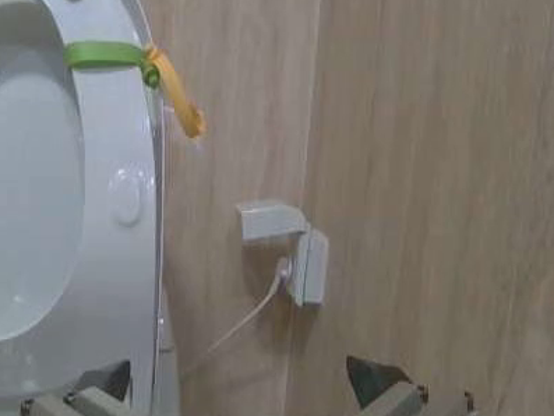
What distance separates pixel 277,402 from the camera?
Approx. 78.1 cm.
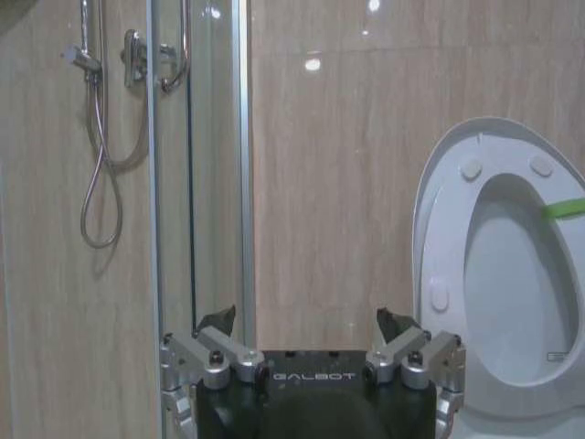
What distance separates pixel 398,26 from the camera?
Approx. 88.8 cm.
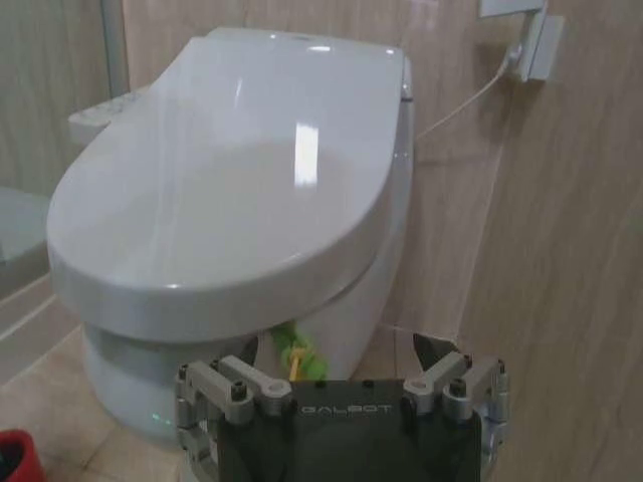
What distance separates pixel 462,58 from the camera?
Approx. 69.2 cm.
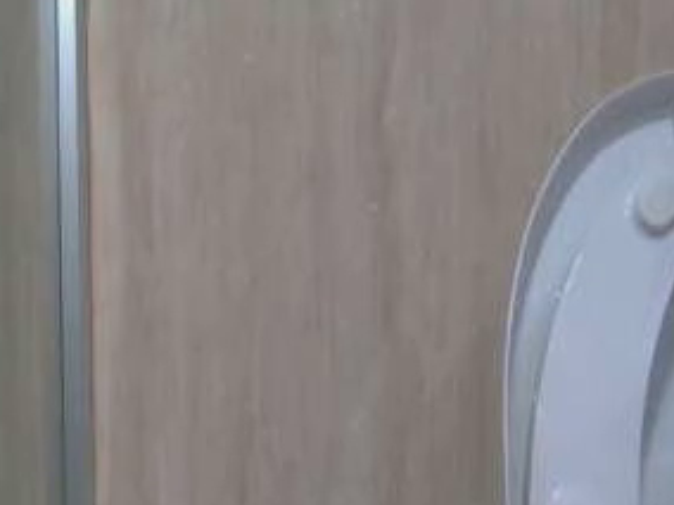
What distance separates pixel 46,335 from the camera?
Approx. 79.5 cm.
